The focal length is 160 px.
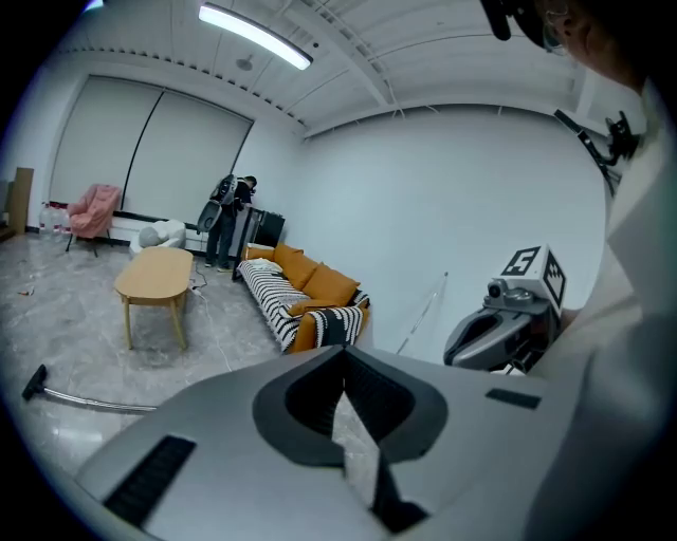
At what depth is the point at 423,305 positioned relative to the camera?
3.828 feet

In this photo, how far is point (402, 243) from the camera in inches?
52.49

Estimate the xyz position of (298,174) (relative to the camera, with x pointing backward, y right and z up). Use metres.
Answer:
(-2.646, -0.781, 1.733)

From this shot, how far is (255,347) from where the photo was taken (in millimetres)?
1158

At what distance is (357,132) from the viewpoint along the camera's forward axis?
181.6 cm

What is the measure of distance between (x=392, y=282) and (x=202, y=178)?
10.712 feet

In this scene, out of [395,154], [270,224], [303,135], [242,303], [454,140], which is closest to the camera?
[454,140]

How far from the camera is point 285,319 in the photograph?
1094 mm

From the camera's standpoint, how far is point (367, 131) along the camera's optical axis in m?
1.698

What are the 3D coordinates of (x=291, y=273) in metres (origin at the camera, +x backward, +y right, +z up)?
(-1.792, -0.573, -0.043)

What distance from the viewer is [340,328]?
1070 millimetres

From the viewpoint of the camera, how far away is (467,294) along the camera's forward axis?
0.971 meters

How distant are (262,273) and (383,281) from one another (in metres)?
1.308

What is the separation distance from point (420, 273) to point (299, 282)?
114.6 centimetres

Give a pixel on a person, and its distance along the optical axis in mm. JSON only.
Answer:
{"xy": [226, 221], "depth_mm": 1994}

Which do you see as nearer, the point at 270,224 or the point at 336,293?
the point at 336,293

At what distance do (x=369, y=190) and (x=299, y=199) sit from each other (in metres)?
1.360

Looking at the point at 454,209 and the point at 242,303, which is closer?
the point at 454,209
